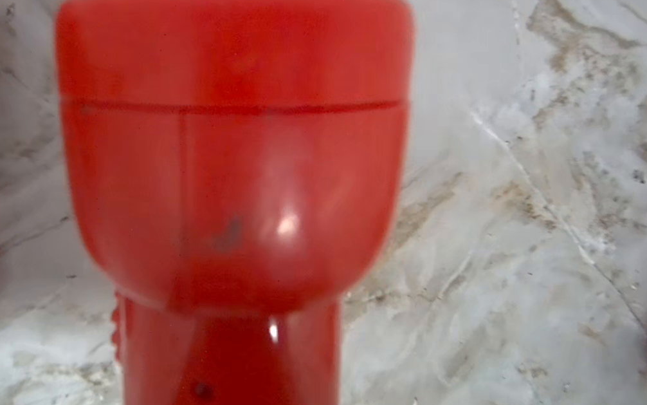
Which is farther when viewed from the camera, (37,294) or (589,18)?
(589,18)

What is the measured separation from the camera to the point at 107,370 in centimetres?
13.2

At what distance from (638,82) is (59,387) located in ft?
0.87

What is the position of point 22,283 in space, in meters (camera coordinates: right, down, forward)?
(-0.094, 0.024, 0.119)

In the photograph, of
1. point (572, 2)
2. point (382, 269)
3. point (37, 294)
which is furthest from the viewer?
point (572, 2)

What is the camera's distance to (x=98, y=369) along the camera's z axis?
13.1 centimetres

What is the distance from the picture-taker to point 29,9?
0.12 meters

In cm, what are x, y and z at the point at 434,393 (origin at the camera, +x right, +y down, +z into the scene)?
(4.1, 7.1, 18.9)

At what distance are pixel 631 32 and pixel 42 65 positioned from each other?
0.808 feet

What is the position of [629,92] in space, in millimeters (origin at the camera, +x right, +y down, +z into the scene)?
(131, -47, 227)

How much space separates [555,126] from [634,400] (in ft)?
0.41

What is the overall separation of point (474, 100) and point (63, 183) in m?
0.16

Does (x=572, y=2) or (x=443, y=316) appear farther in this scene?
(x=572, y=2)

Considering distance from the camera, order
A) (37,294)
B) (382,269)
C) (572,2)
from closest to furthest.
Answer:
1. (37,294)
2. (382,269)
3. (572,2)

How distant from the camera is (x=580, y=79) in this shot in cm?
21.5

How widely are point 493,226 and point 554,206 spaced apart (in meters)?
0.03

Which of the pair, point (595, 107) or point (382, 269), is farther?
point (595, 107)

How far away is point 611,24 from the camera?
0.22 m

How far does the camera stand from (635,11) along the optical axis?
227mm

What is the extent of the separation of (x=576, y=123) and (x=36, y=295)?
22.4cm

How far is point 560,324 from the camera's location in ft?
0.71

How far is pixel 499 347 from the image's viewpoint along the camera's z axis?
20.2 centimetres

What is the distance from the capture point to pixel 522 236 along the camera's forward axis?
20.5cm
